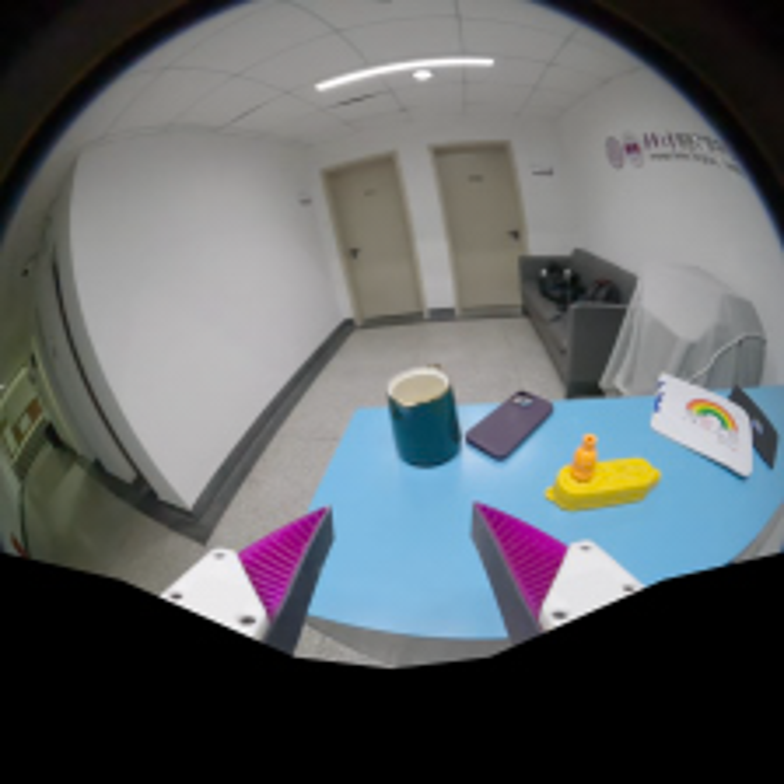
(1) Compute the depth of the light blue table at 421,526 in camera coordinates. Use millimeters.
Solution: 358 millimeters
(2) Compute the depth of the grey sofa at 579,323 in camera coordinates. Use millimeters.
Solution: 1490 millimeters
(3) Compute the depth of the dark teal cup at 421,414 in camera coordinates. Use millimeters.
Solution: 394 millimeters
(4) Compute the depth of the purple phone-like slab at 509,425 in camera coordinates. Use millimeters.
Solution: 469 millimeters
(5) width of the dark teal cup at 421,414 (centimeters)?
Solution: 8.7 centimeters
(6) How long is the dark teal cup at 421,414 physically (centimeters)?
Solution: 14.9 centimeters
